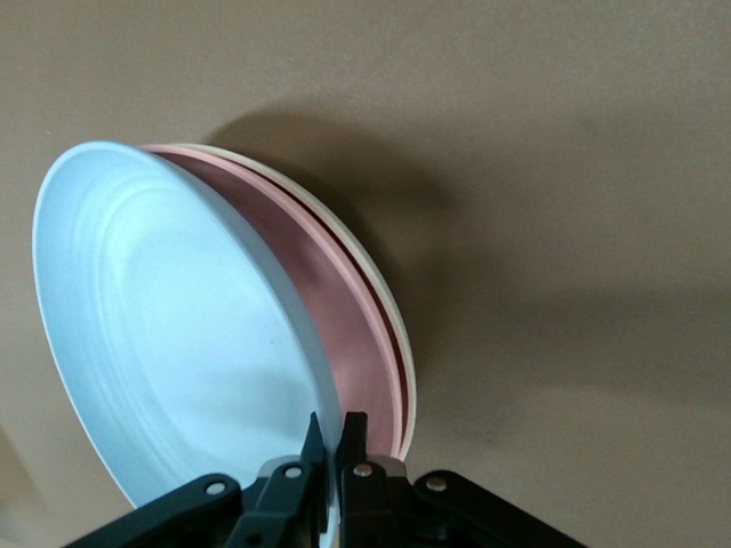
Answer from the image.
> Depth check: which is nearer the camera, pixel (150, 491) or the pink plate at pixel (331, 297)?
pink plate at pixel (331, 297)
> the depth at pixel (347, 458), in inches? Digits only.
5.0
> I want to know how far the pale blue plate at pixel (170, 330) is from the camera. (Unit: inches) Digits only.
8.8
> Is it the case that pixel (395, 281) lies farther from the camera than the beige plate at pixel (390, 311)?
Yep
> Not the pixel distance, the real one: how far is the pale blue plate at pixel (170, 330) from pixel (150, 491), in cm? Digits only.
8.9
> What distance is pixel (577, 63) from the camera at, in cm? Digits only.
13.7
